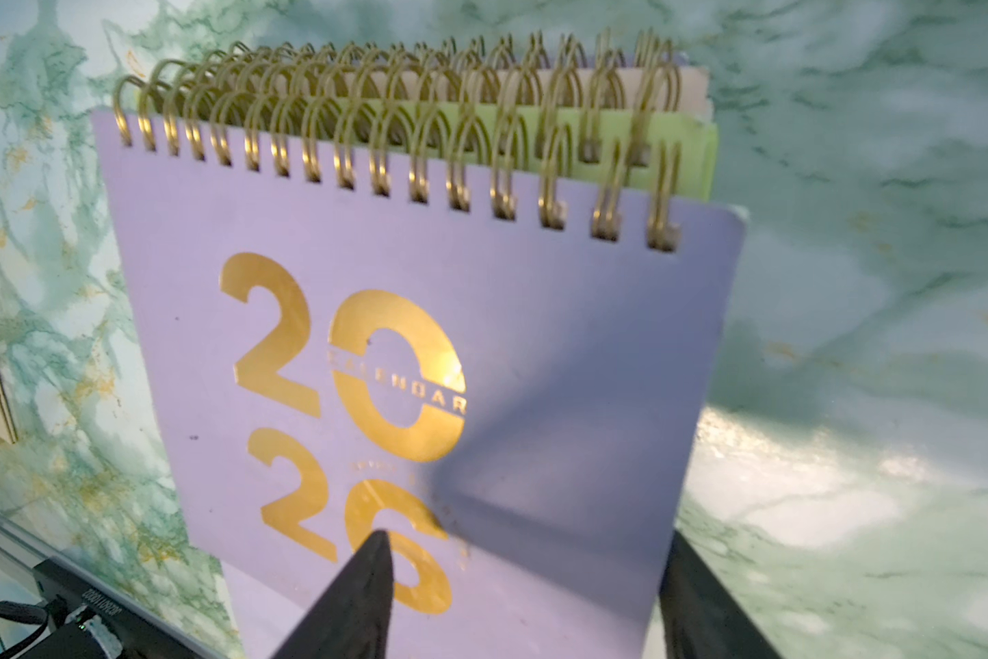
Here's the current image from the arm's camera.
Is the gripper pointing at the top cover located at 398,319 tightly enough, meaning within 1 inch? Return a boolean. false
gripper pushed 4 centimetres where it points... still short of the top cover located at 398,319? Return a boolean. false
